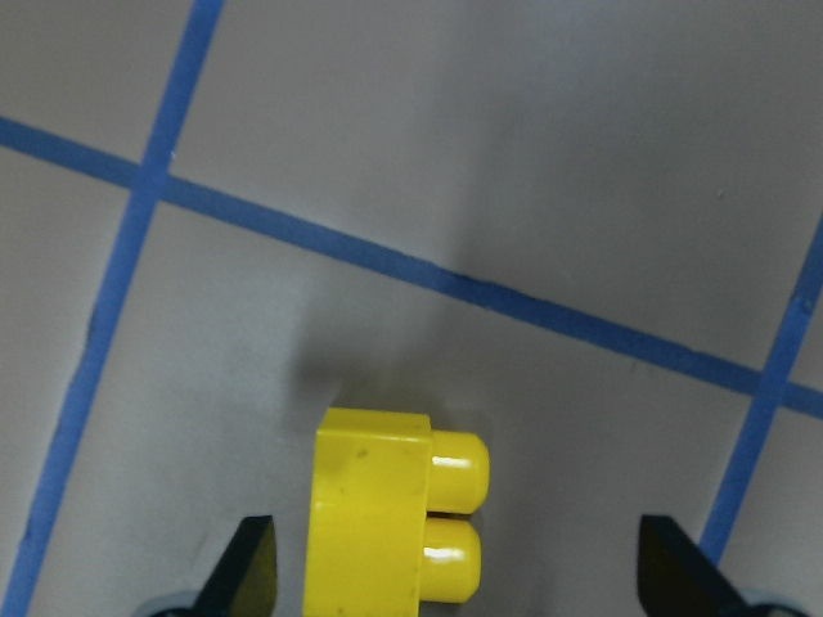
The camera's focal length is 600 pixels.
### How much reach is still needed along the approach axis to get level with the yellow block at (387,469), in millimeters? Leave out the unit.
31

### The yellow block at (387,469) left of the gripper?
yep

